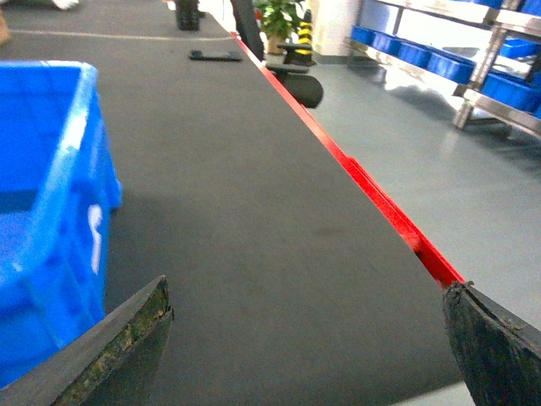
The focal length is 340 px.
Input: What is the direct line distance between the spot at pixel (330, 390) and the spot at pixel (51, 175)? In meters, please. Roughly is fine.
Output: About 0.29 m.
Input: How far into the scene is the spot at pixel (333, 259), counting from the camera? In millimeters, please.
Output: Estimated at 436 mm.
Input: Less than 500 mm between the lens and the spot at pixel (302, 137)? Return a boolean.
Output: False
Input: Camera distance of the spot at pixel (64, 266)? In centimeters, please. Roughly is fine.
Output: Looks like 21 cm.
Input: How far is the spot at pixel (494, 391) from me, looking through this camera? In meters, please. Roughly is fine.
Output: 0.08 m from the camera.
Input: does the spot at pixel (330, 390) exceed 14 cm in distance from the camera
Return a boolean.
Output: True
